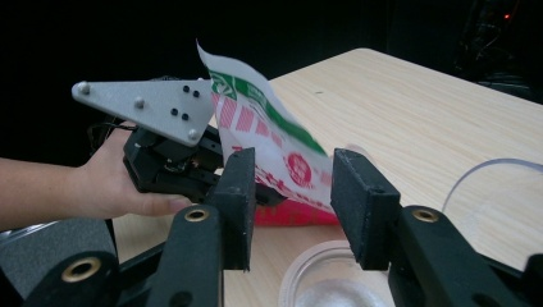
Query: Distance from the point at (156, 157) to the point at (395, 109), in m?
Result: About 0.384 m, straight-line.
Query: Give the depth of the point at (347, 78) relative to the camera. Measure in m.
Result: Close to 0.547 m.
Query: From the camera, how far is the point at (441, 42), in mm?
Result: The depth is 1382 mm.
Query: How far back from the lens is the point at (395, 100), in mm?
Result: The camera is 469 mm from the point at (395, 100).
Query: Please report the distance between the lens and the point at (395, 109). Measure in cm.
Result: Depth: 44.9 cm.
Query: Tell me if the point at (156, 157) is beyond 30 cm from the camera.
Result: no
